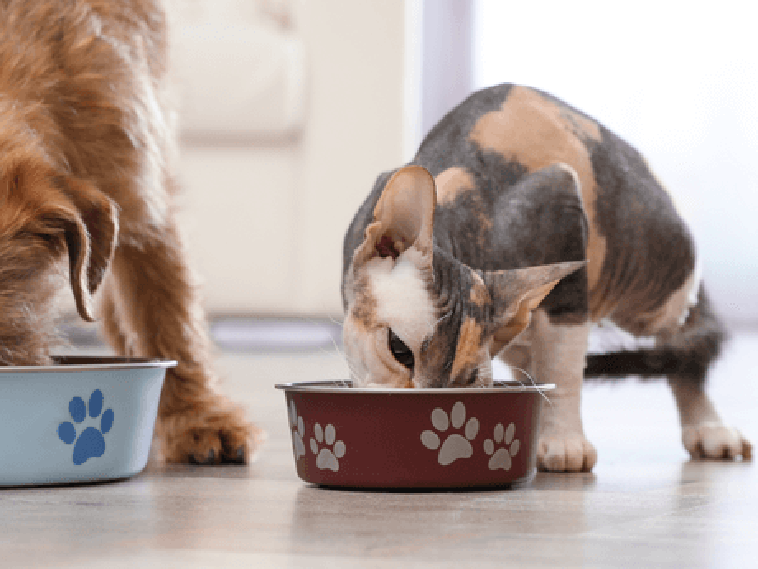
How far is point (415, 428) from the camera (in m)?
1.783
